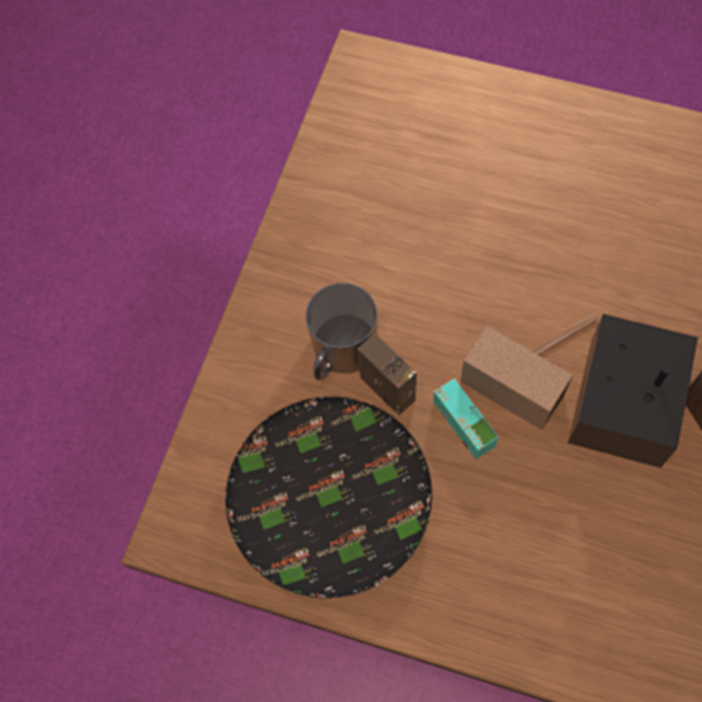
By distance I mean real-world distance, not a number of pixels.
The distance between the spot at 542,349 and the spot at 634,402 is 14.5 centimeters.
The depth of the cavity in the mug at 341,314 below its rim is 7.8 centimeters.
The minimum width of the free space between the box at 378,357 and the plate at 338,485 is 1.1 centimeters.
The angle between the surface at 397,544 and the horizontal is 22°.
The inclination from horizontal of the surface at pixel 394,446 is 24°.
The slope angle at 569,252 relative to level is 0°.
